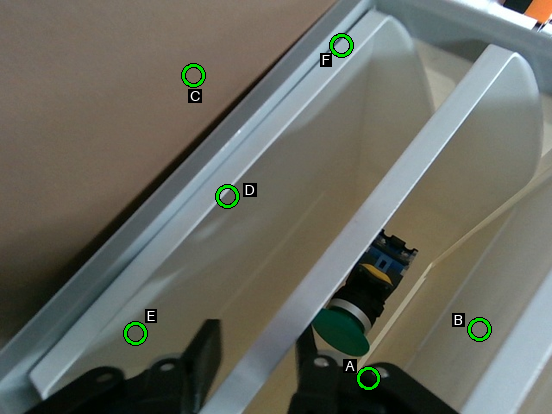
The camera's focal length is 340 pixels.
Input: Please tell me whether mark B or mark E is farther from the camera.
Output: Mark E, by depth.
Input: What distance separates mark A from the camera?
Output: Close to 10.9 cm.
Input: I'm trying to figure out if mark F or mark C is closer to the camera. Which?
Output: Closer: mark C
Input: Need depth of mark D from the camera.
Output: It's about 16.7 cm away.
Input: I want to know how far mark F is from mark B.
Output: It's about 14.9 cm.
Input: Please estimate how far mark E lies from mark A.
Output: The distance is about 12.4 cm.
